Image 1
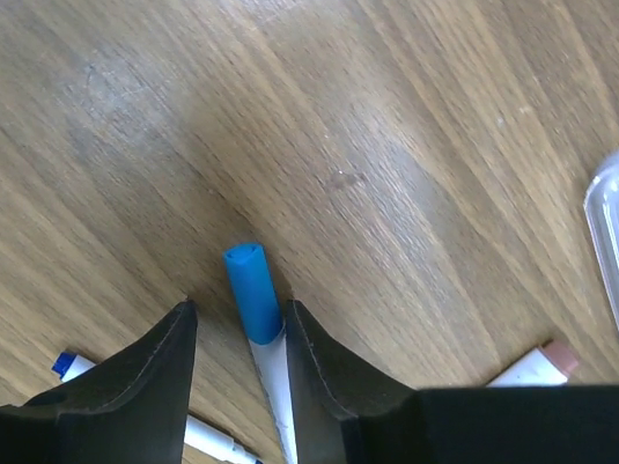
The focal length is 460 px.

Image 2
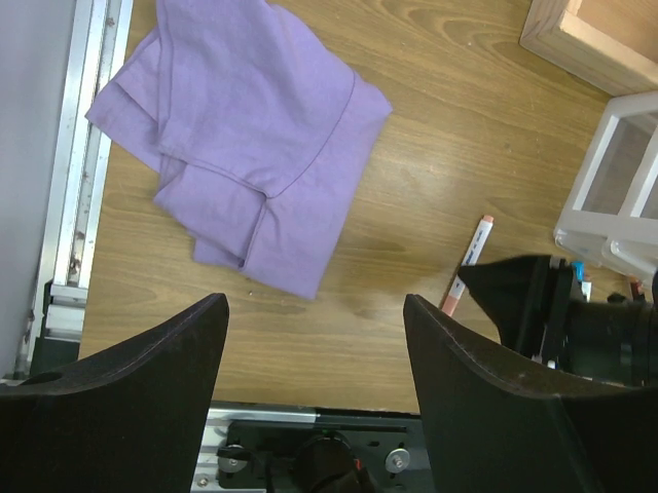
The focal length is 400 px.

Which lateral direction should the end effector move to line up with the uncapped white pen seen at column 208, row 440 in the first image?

left

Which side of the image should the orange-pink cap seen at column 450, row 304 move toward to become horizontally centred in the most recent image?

left

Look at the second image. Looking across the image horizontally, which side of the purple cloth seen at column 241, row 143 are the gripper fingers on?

right

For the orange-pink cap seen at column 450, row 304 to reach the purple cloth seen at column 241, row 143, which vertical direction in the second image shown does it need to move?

up

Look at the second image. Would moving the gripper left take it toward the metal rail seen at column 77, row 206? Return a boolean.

true

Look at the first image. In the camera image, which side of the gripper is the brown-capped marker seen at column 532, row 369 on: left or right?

right

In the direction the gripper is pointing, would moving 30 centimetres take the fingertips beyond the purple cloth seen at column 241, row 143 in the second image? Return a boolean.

true

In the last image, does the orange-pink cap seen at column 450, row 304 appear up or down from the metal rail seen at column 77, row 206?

down

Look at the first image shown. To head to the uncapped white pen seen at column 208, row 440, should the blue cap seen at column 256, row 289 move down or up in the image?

down

